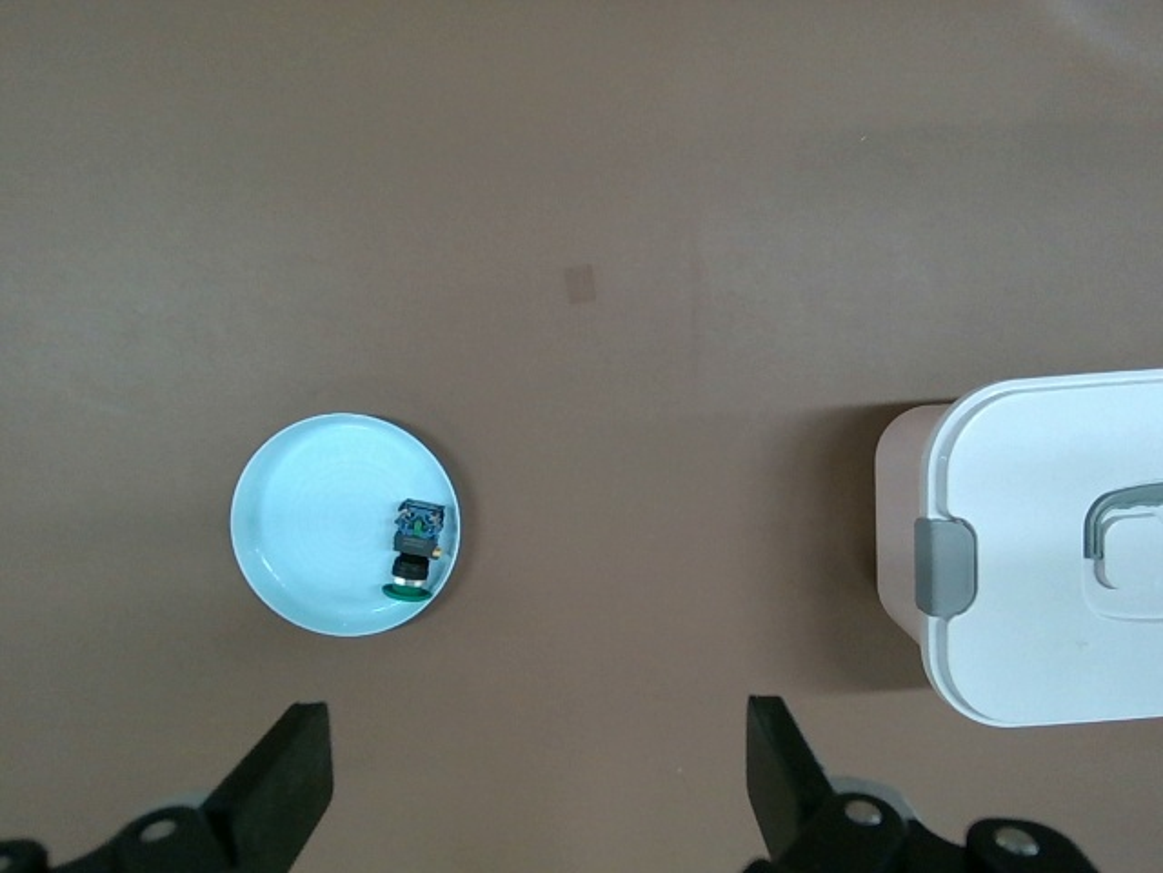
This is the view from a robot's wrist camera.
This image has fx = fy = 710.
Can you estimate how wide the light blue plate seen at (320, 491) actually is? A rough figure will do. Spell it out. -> eighteen centimetres
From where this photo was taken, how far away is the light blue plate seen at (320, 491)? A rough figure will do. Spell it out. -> fifty-eight centimetres
